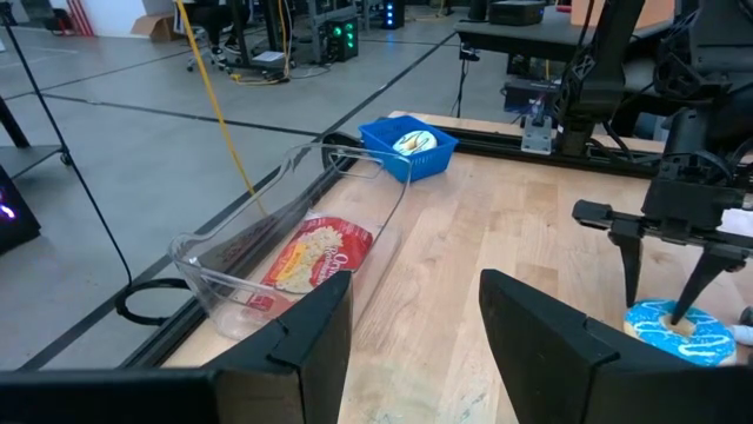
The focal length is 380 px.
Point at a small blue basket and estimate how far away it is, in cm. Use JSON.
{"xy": [382, 131], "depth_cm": 70.2}
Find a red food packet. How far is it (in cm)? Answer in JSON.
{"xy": [327, 246], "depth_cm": 45.5}
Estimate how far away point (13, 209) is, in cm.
183.0
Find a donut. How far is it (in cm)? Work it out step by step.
Position in the image: (417, 141)
Edge pixels: (393, 148), (433, 136)
Size in pixels = sqrt((433 - 393)^2 + (148 - 136)^2) = 42 px
True size ≈ 6.9 cm
Depth = focal length * true size / size in pixels = 380 * 6.9 / 42 = 62.4 cm
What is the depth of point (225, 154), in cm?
262.9
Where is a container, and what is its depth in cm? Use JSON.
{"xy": [331, 181], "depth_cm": 62.2}
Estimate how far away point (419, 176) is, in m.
0.630
